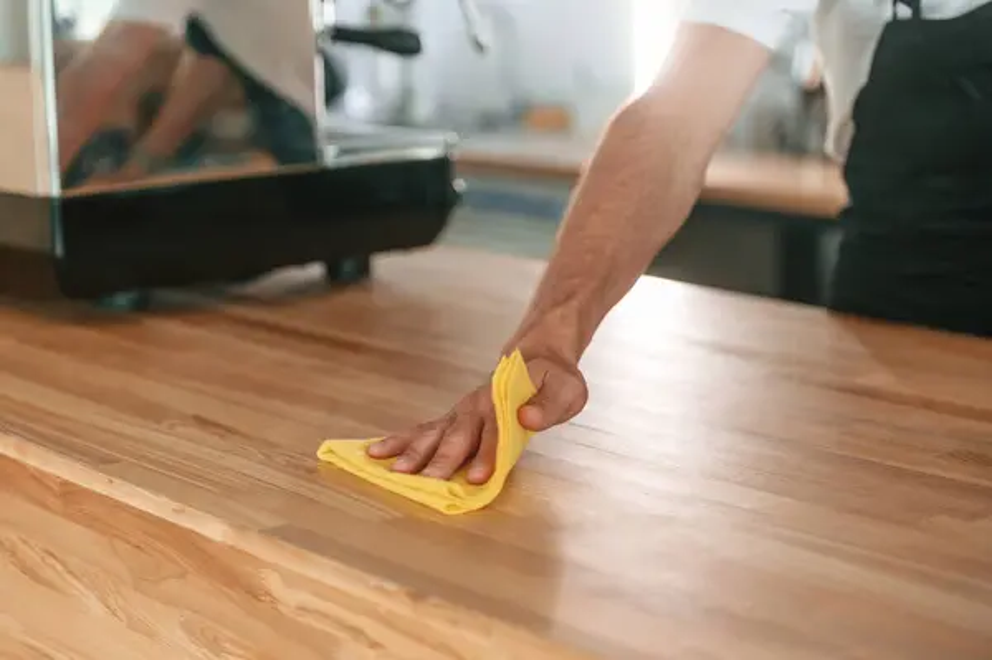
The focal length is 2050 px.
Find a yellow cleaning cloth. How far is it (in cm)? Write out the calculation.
Location: (457, 487)
Edges: (366, 480), (536, 391)
Span in pixels = sqrt((536 - 366)**2 + (480 - 391)**2) = 192 px
True span ~ 15.0 cm
Distance = focal length * true span / span in pixels = 2050 * 15.0 / 192 = 160.2 cm
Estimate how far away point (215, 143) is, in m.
2.060
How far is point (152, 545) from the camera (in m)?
1.573
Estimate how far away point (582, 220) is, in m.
1.852
